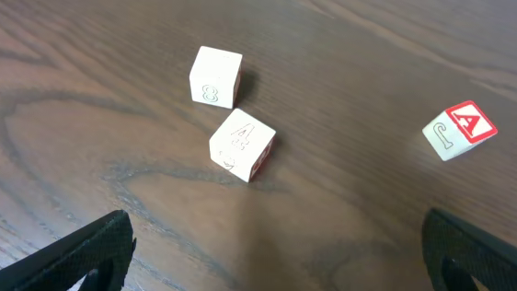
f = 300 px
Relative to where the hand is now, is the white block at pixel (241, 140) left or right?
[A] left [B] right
[A] left
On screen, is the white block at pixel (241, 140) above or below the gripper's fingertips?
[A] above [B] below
[A] above
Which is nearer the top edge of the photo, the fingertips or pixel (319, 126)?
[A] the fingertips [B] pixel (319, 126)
[B] pixel (319, 126)
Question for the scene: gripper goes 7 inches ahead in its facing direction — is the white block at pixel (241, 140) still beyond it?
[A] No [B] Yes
[A] No
